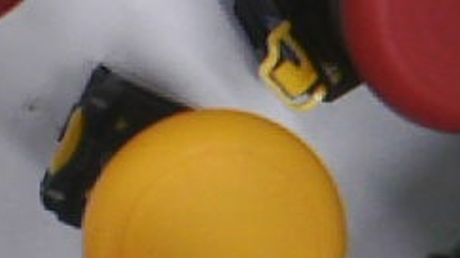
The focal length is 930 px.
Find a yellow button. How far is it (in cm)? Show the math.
Location: (212, 217)
Endpoints: (84, 240), (345, 240)
Size in the image = 345 - 84 = 261 px
Real size ≈ 3.7 cm
Depth = focal length · real size / size in the image = 930 · 3.7 / 261 = 13.2 cm
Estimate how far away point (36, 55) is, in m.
0.20
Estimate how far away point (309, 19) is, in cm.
17.0
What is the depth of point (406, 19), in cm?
12.9
